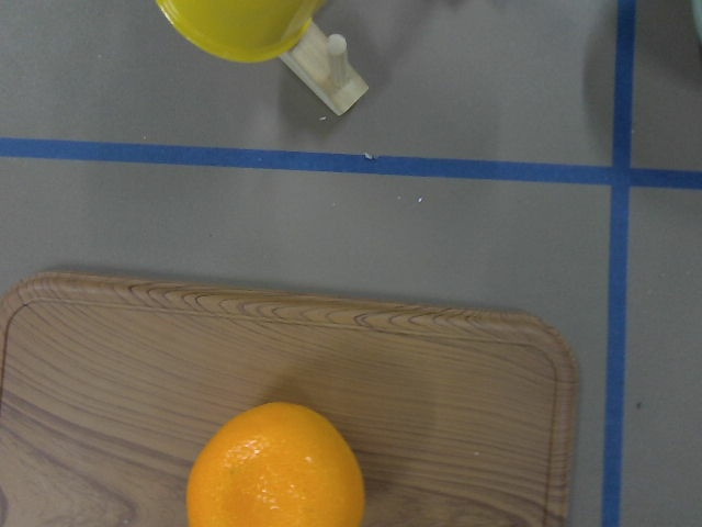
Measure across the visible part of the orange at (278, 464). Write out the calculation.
True span: about 7.3 cm
Endpoints: (194, 464), (358, 464)
Apparent span = 358 - 194 = 164 px
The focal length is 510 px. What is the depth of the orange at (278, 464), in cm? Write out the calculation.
Depth = focal length * true span / apparent span = 510 * 7.3 / 164 = 22.7 cm
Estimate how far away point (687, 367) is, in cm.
26.2
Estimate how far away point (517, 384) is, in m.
0.250
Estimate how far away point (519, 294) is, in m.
0.261
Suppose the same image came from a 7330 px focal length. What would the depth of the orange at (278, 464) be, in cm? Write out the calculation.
Depth = focal length * true span / apparent span = 7330 * 7.3 / 164 = 326.3 cm
